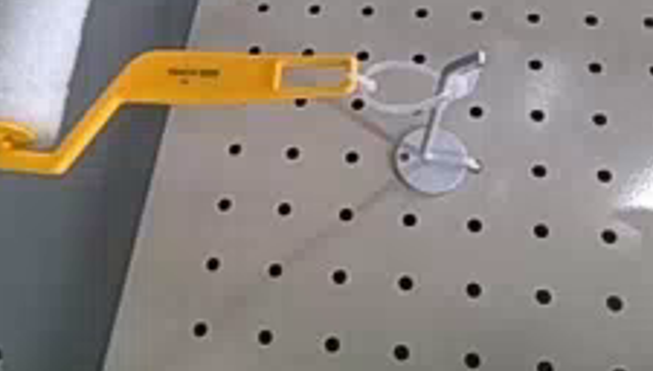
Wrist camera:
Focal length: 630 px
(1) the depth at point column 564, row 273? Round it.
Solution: Around 11 inches
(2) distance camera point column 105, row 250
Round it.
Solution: Around 13 inches
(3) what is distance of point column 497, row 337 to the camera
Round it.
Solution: Around 11 inches
